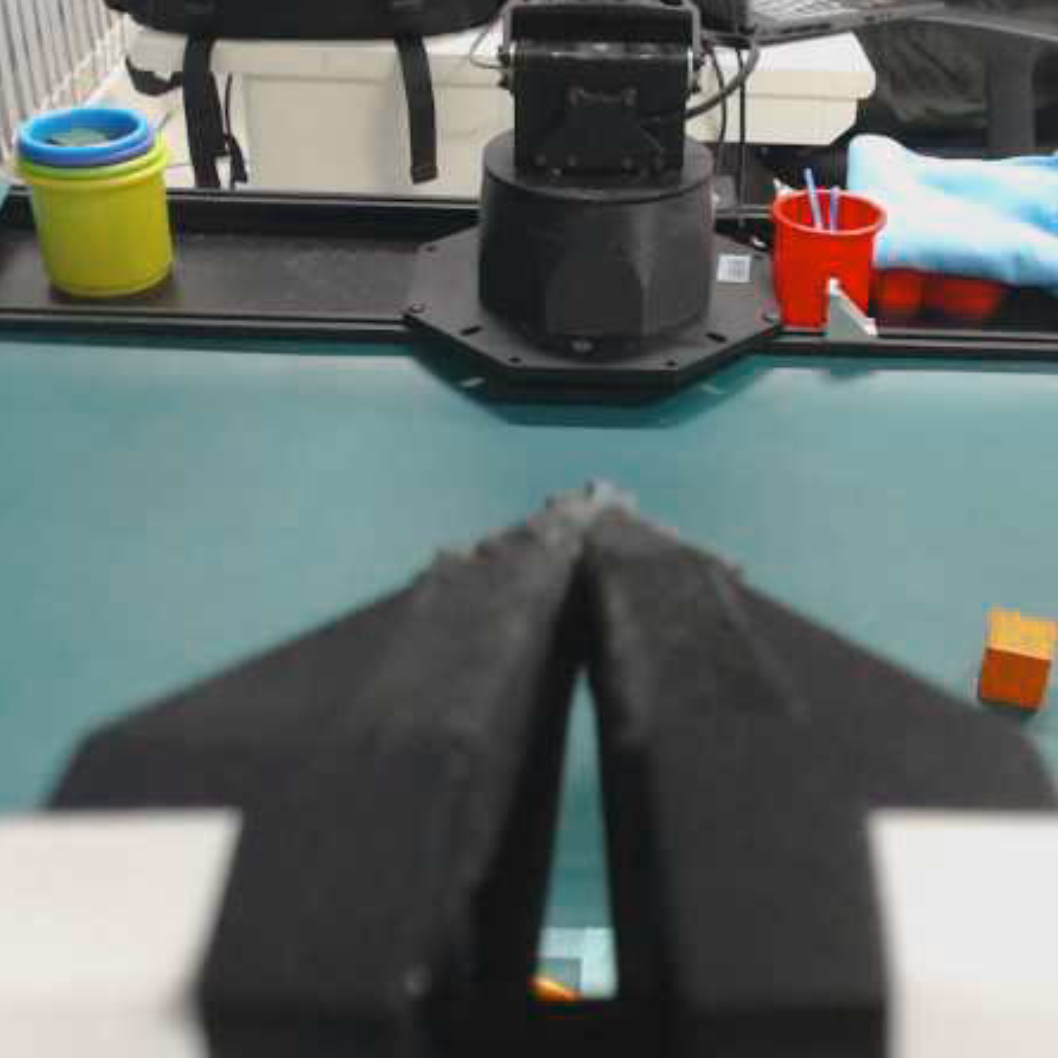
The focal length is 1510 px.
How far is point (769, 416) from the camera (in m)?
0.772
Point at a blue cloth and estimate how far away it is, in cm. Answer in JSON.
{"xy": [971, 219], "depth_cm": 88.0}
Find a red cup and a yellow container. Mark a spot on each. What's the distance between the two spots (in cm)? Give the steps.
Red cup: pixel (829, 252), depth ≈ 81.6 cm
Yellow container: pixel (96, 205), depth ≈ 83.3 cm
Offset in the image plane ≈ 40.3 cm
Depth offset = 83.3 - 81.6 = 1.7 cm
Straight-line distance = √(offset in the image plane² + depth offset²) = √(40.3² + 1.7²) = 40.3 cm
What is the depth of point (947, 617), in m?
0.631
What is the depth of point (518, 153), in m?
0.723
